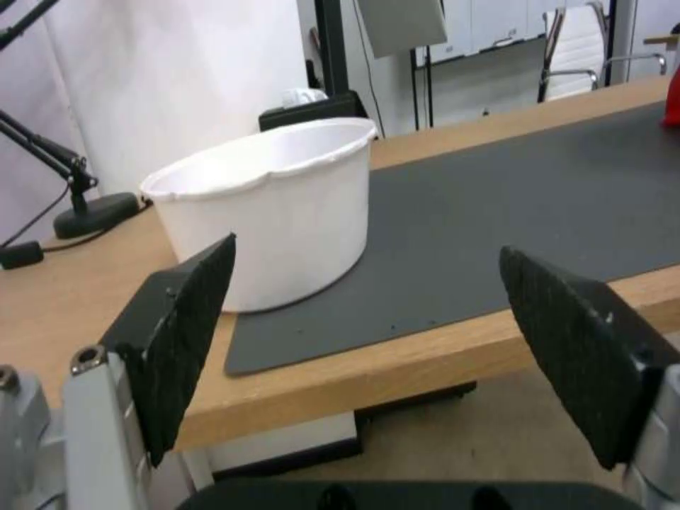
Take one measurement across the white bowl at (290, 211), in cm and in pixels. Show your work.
Actual size ≈ 18.0 cm
Endpoints: (174, 250), (368, 186)
Size in pixels = √((368 - 174)² + (250 - 186)²) = 204 px
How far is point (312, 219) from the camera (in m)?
0.28
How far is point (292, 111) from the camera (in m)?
0.71
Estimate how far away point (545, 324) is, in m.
0.10
